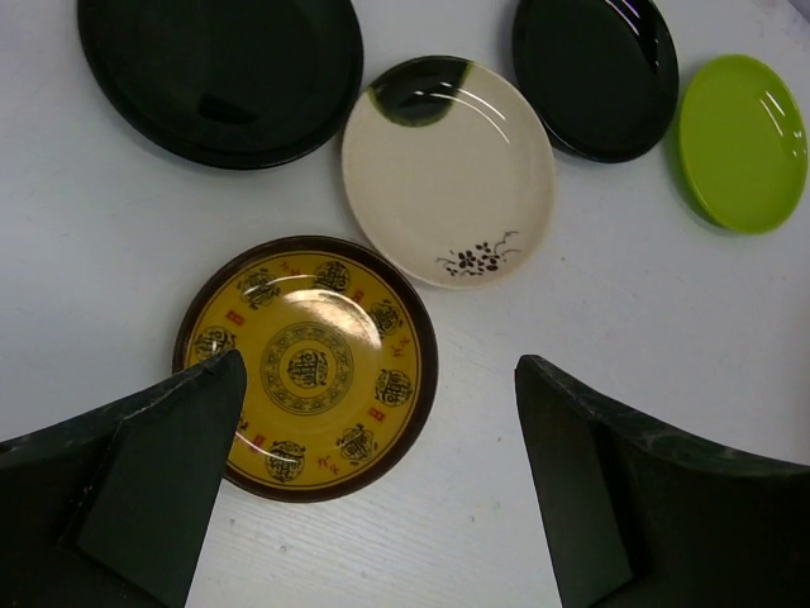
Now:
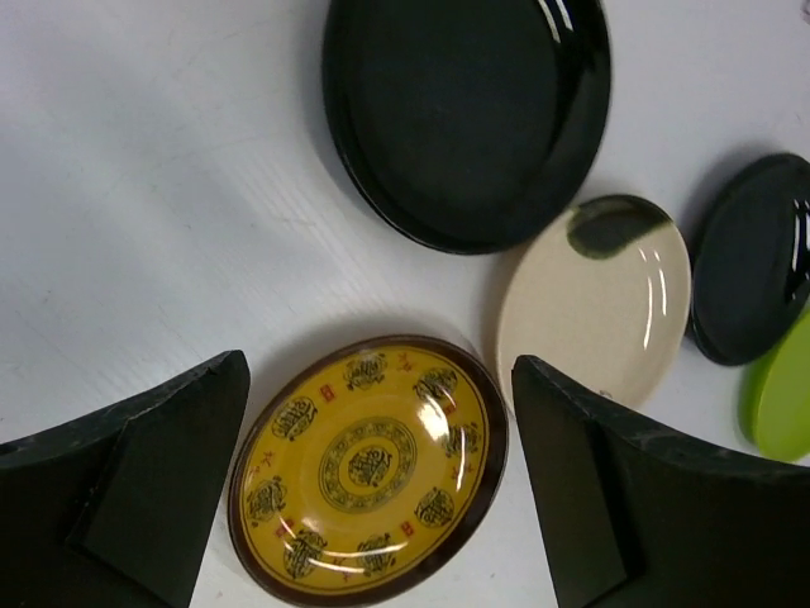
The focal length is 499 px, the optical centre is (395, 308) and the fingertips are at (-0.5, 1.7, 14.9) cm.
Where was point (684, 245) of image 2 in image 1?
[500, 77]
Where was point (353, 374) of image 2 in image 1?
[249, 295]
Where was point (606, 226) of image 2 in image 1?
[415, 94]
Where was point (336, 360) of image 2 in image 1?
[222, 283]
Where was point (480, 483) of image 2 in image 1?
[420, 348]
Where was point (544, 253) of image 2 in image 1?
[369, 138]
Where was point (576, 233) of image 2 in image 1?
[390, 111]
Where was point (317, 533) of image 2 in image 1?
[291, 441]
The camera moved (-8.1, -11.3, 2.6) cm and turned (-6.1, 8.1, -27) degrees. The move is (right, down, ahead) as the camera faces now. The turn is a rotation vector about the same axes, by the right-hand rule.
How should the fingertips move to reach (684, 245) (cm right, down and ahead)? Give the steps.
In image 1: (500, 77)
Lens distortion: small
With the camera's turn undone = (500, 77) rotated by (6.1, -8.1, 27) degrees = (540, 80)
Parallax in y = 80 - 245 = -165 px
Pixels from centre = 80 - 308 = -228 px
Depth = (focal length * move down - pixels from centre * move ahead) / parallax = (499 * (-11.3) - (-228) * 2.6) / (-165) = (-5638.7 - (-592.8)) / (-165) = -5045.9 / (-165) = 30.6 cm
Right of the camera: about 17.9 cm
Down from the camera: about -4.0 cm
From the fingertips = (right, down, depth) - fingertips = (17.9, -4.0, 30.6) - (-0.5, 1.7, 14.9) = (18.4, -5.7, 15.7) cm
Would closing now pinch that exact spot? no
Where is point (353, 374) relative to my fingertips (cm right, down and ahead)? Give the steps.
In image 1: (249, 295)
Lens distortion: small
With the camera's turn undone = (249, 295) rotated by (6.1, -8.1, 27) degrees = (205, 155)
Parallax in y = 155 - 374 = -219 px
Pixels from centre = 155 - 308 = -153 px
Depth = (focal length * move down - pixels from centre * move ahead) / parallax = (499 * (-11.3) - (-153) * 2.6) / (-219) = (-5638.7 - (-397.8)) / (-219) = -5240.9 / (-219) = 23.9 cm
Right of the camera = (x - centre x) * depth / focal length = (353 - 395) * 23.9 / 499 = -2.0 cm
Down from the camera = (y - centre y) * depth / focal length = (374 - 308) * 23.9 / 499 = 3.2 cm
From the fingertips = (right, down, depth) - fingertips = (-2.0, 3.2, 23.9) - (-0.5, 1.7, 14.9) = (-1.5, 1.5, 9.0) cm
Would closing now pinch that exact spot? no
